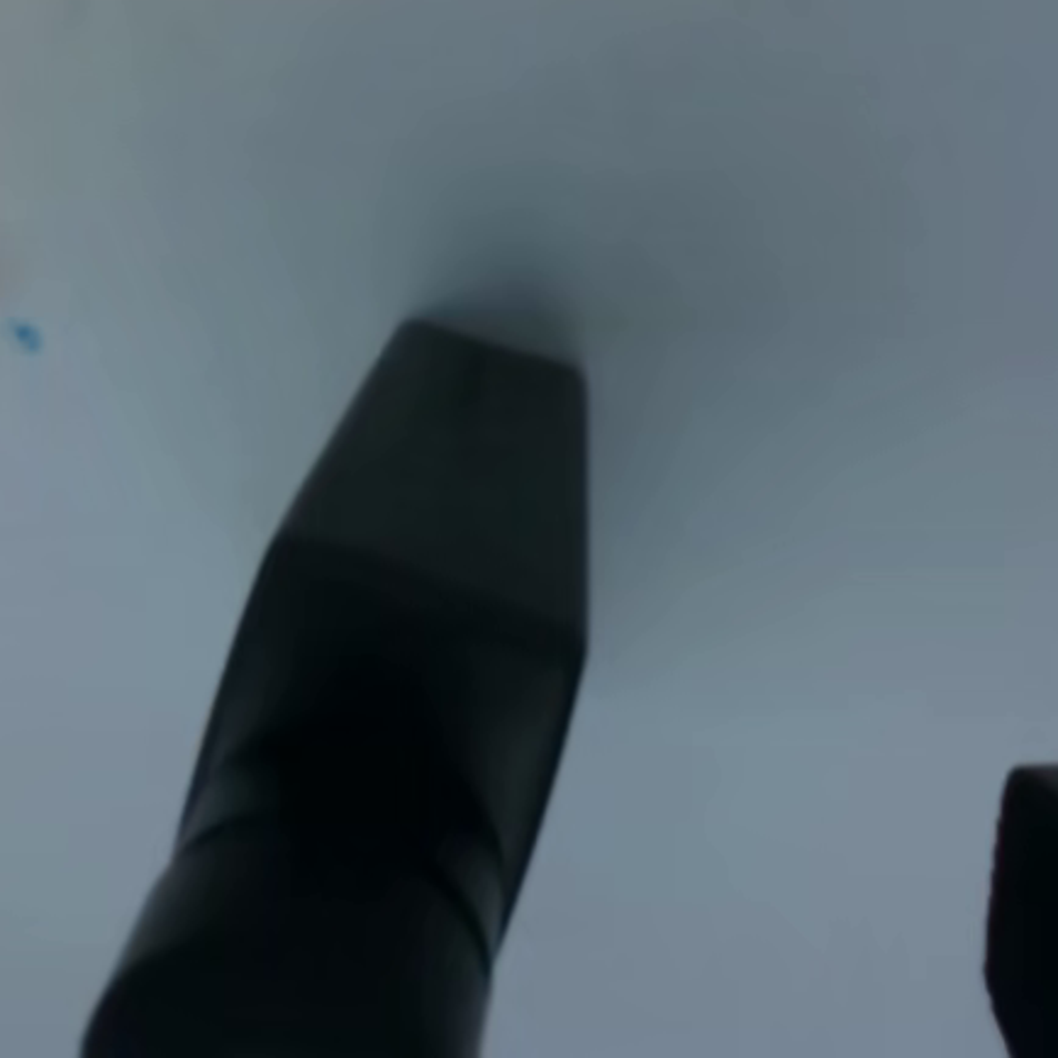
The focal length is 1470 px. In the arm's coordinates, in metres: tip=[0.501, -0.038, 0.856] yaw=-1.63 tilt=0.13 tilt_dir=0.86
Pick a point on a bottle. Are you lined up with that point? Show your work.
Bottle: pixel (381, 717)
Going straight down, the gripper lands at: (436, 851)
Error right in the image ≈ -0.006 m
Error up in the image ≈ 0.004 m
Image right, in the arm's axes = (cos(yaw), sin(yaw)) = (cos(-1.63), sin(-1.63)) = (-0.059, -0.998)
Image up, in the arm's axes = (-sin(yaw), cos(yaw)) = (0.998, -0.059)
Move = error right × image right + error up × image up = -0.006 × (-0.059, -0.998) + 0.004 × (0.998, -0.059) = (0.004, 0.006) m
Goal = tip + move = (0.501, -0.038) + (0.004, 0.006) = (0.505, -0.032) m
Length of the move = √(0.004² + 0.006²) = 0.007 m
Lined up (within 0.02 m)? 0.007 < 0.02, so yes
